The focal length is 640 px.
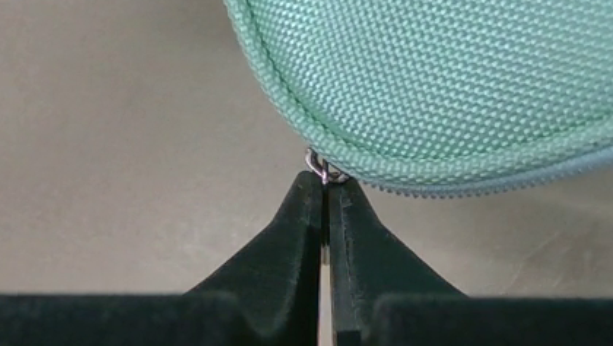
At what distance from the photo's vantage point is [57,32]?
256 mm

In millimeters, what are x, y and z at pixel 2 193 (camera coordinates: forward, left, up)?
(274, 128, -8)

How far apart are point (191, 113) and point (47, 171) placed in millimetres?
71

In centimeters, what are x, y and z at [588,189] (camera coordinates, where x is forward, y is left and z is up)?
(19.4, -8.8, -0.5)

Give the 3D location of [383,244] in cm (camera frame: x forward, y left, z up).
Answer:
(9.9, -1.2, -1.1)

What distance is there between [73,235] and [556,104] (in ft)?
0.697

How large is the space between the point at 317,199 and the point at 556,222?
0.108 metres

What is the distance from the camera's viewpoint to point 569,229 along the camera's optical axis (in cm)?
19.8

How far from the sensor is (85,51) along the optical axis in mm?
252

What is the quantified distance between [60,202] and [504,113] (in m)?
0.207

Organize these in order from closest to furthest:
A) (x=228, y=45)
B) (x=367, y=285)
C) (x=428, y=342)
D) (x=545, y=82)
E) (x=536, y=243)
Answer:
1. (x=428, y=342)
2. (x=367, y=285)
3. (x=545, y=82)
4. (x=536, y=243)
5. (x=228, y=45)

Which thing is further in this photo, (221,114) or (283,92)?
(221,114)

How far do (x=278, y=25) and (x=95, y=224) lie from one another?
0.165 m

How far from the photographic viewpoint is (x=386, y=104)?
0.114 meters

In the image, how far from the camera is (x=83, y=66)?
0.830ft

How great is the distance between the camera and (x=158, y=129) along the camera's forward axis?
244 millimetres

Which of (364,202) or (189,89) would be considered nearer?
(364,202)

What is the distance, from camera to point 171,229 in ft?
0.811

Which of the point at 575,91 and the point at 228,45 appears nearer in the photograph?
the point at 575,91

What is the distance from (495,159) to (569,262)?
108mm

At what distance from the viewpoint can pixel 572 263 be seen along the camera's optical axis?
0.651 feet

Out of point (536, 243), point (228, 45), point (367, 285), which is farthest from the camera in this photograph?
point (228, 45)

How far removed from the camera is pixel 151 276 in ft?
0.828
